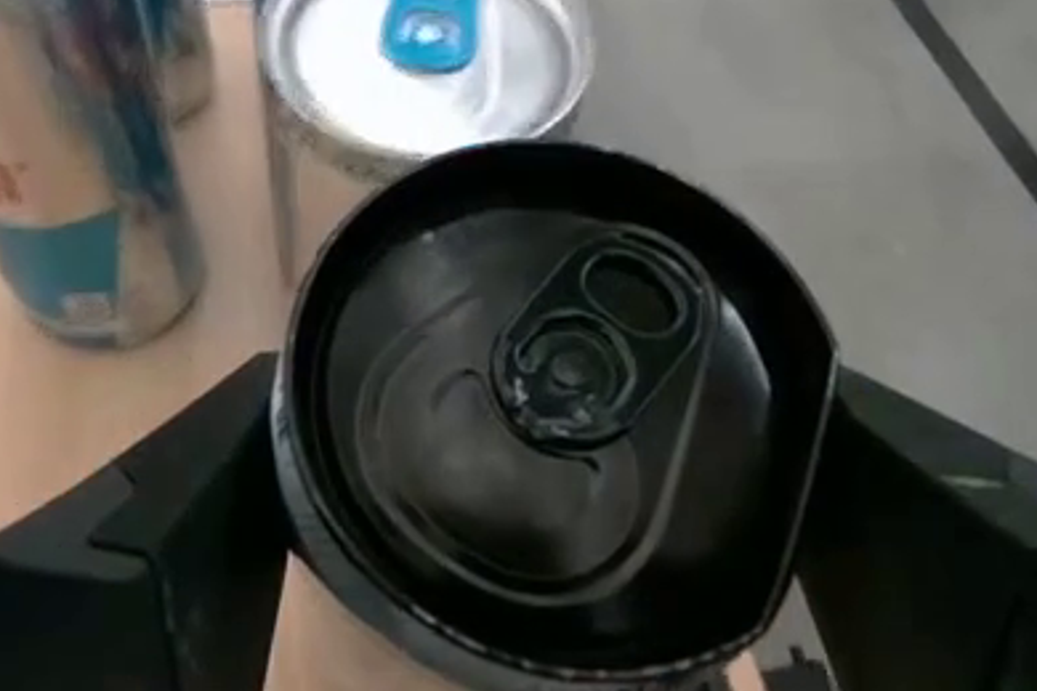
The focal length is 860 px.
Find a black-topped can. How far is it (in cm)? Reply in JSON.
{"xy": [554, 394], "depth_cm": 8.1}
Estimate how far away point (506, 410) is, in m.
0.08
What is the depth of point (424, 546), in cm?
7.7
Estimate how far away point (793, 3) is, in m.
1.57
